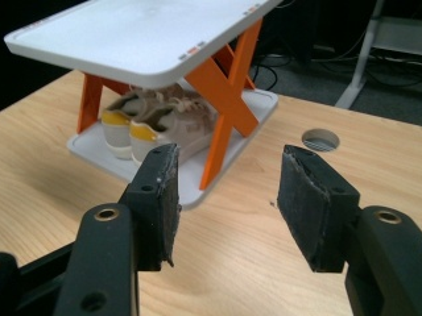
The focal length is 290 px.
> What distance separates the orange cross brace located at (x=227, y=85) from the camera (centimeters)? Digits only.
32
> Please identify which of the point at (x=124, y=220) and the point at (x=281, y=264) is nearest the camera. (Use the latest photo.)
point at (x=124, y=220)
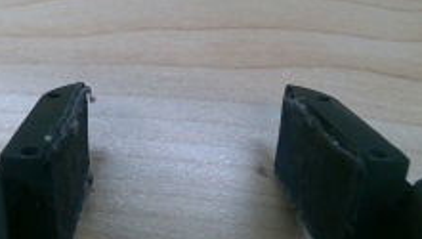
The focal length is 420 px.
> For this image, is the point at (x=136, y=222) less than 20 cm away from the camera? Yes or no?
yes
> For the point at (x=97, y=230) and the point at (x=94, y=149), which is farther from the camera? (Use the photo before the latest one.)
point at (x=94, y=149)
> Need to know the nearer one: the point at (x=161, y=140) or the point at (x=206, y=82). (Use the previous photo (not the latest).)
point at (x=206, y=82)
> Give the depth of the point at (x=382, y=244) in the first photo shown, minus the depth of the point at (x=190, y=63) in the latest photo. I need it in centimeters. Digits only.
-7
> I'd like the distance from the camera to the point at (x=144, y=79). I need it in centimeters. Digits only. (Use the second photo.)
12
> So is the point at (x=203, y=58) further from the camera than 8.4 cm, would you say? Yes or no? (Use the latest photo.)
yes
